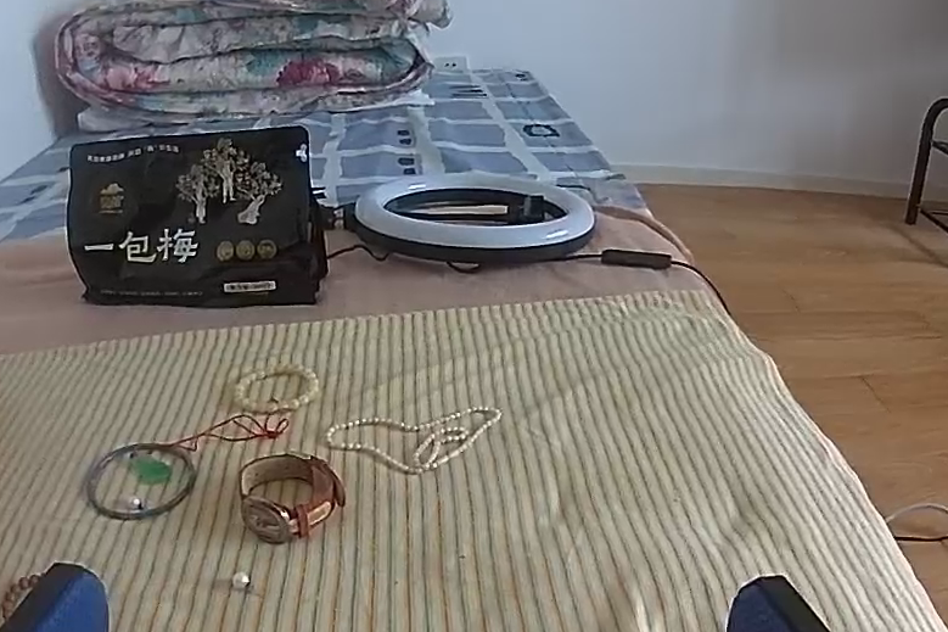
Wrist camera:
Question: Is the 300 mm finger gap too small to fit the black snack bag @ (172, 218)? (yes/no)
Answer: no

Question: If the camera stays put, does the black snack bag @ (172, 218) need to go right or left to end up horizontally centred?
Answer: right

